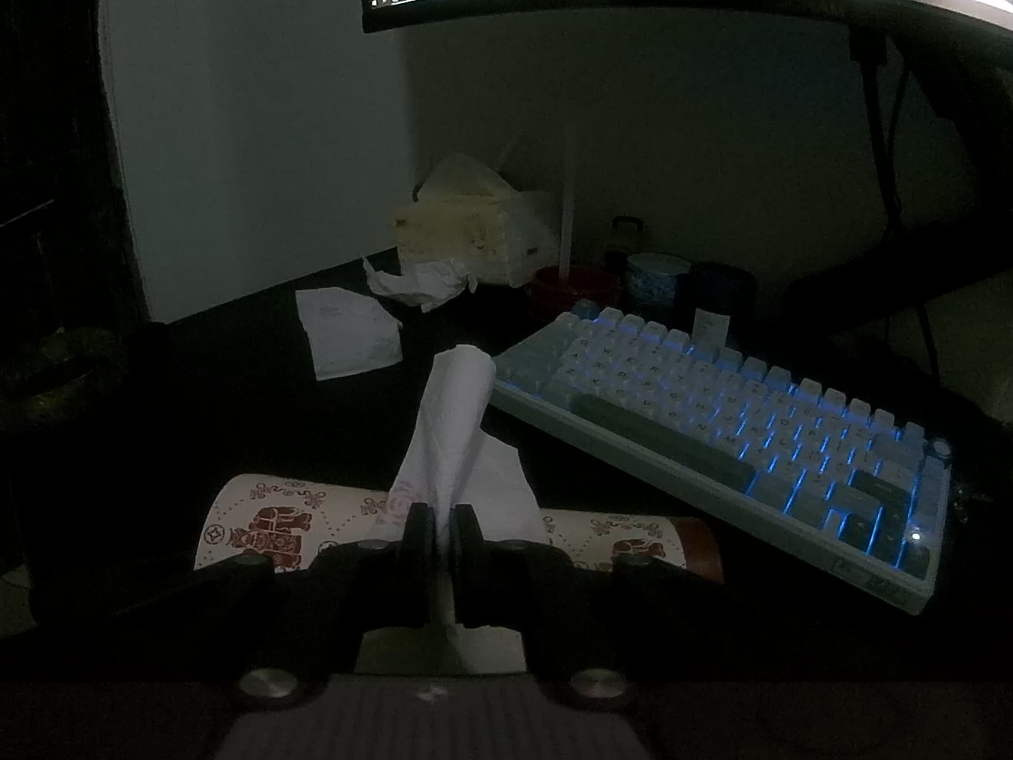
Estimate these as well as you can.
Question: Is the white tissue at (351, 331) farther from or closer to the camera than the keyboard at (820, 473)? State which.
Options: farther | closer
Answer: farther

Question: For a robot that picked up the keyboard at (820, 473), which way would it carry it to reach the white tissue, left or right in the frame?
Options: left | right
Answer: left

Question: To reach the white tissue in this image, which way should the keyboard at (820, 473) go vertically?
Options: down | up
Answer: up

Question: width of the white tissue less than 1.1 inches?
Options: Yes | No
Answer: No

